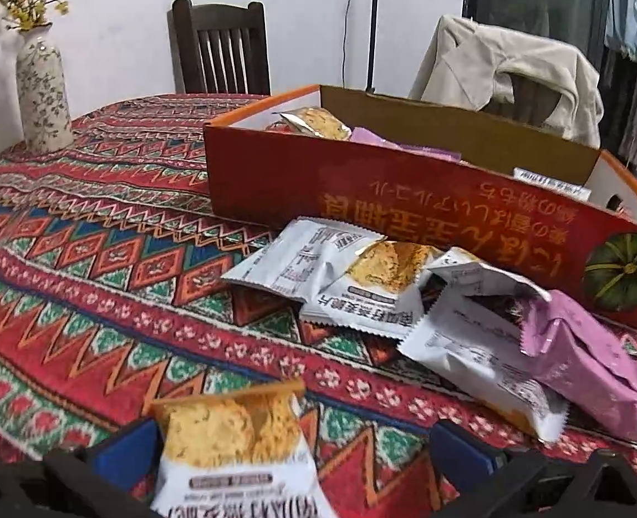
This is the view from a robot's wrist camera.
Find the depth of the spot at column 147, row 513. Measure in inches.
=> 2.2 in
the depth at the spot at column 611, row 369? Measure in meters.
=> 0.145 m
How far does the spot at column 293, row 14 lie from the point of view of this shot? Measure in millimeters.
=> 1275 mm
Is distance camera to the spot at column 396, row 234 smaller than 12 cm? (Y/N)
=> N
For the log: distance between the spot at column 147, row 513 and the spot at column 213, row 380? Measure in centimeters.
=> 11.5 cm
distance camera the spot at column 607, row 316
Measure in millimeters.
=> 221 mm
